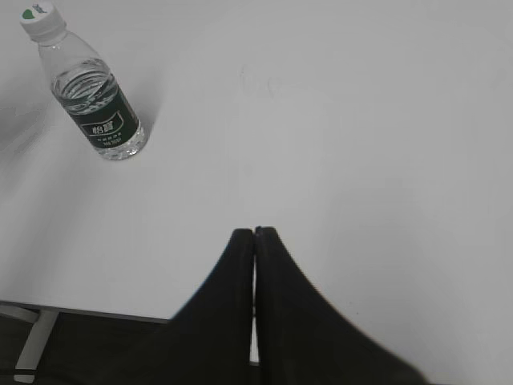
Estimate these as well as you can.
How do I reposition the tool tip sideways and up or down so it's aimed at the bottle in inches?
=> left: 5.8; up: 0.1
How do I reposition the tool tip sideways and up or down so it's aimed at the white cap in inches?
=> left: 6.3; up: 2.2
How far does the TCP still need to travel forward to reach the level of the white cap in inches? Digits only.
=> 9.3
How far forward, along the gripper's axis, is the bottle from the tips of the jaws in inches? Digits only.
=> 10.2
